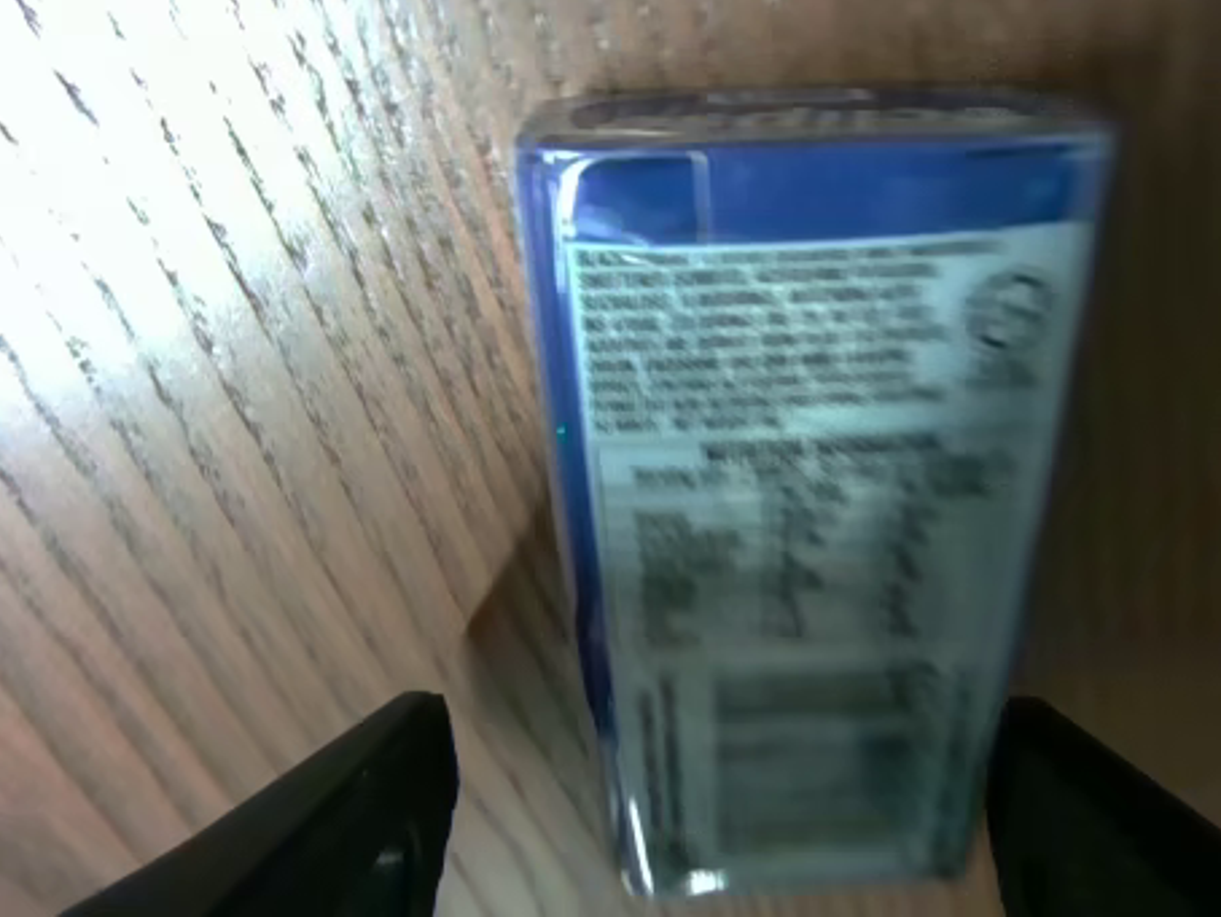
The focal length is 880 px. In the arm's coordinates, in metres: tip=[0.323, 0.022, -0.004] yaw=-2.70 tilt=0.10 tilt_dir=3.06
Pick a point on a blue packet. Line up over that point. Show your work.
Blue packet: at (789, 396)
Going straight down, the gripper lands at: (698, 679)
Gap right in the image ≈ 0.006 m
Gap up in the image ≈ 0.047 m
Image right, in the arm's axes = (cos(yaw), sin(yaw)) = (cos(-2.70), sin(-2.70)) = (-0.904, -0.427)
Image up, in the arm's axes = (-sin(yaw), cos(yaw)) = (0.427, -0.904)
Move = gap right · image right + gap up · image up = 0.006 · (-0.904, -0.427) + 0.047 · (0.427, -0.904) = (0.015, -0.045) m
New position = tip + move = (0.323, 0.022) + (0.015, -0.045) = (0.338, -0.023) m
Length of the move = √(0.015² + (-0.045)²) = 0.047 m
Already lined up (within 0.02 m)? 0.047 ≥ 0.02, so no
